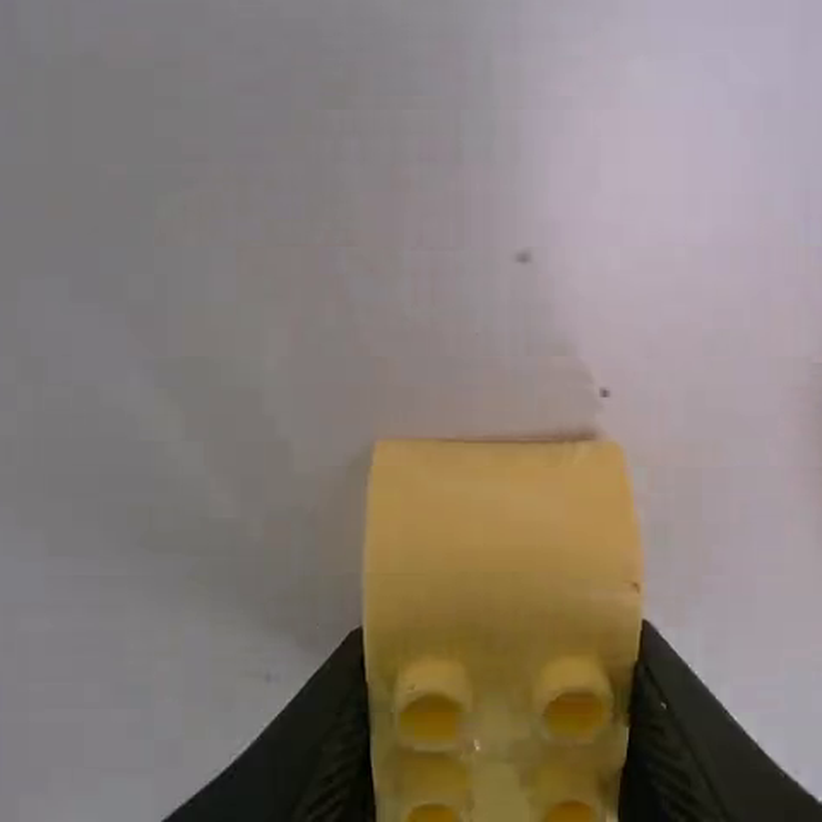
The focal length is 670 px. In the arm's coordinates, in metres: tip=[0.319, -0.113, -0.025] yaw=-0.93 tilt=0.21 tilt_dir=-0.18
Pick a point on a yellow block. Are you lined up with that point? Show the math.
Yellow block: pixel (500, 548)
Where the gripper would land: (501, 660)
Error right in the image ≈ -0.002 m
Error up in the image ≈ 0.026 m
Image right, in the arm's axes = (cos(yaw), sin(yaw)) = (cos(-0.93), sin(-0.93)) = (0.598, -0.802)
Image up, in the arm's axes = (-sin(yaw), cos(yaw)) = (0.802, 0.598)
Move = error right * image right + error up * image up = -0.002 * (0.598, -0.802) + 0.026 * (0.802, 0.598) = (0.020, 0.017) m
New position = tip + move = (0.319, -0.113) + (0.020, 0.017) = (0.339, -0.096) m
Distance to move = sqrt(0.020^2 + 0.017^2) = 0.026 m
Lined up (within 0.02 m)? 0.026 >= 0.02, so no
